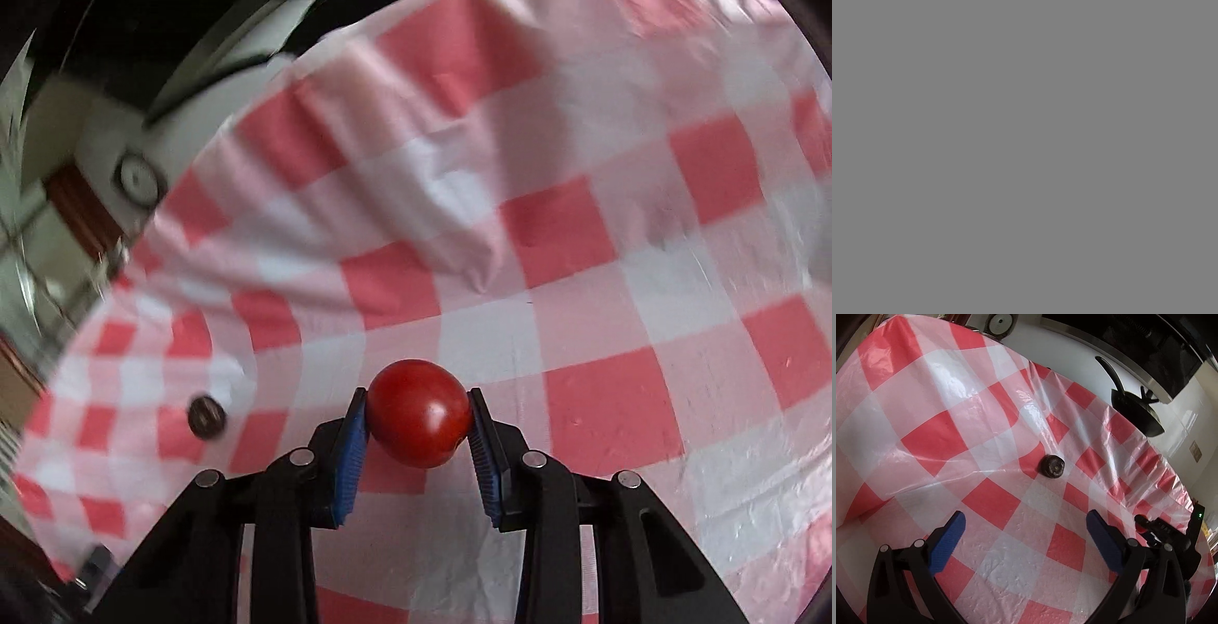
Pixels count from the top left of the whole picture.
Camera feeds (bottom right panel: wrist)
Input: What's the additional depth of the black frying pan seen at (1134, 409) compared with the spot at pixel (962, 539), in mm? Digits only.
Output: 273
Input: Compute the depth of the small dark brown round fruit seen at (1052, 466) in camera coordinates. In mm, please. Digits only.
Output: 253
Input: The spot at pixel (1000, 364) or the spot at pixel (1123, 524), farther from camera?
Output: spot at pixel (1123, 524)
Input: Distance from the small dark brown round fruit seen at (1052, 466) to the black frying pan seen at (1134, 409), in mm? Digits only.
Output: 430
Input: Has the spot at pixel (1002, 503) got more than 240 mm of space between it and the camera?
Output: no
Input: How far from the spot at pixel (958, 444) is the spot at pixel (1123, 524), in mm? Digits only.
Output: 350
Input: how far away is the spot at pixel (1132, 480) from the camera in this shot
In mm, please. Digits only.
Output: 292
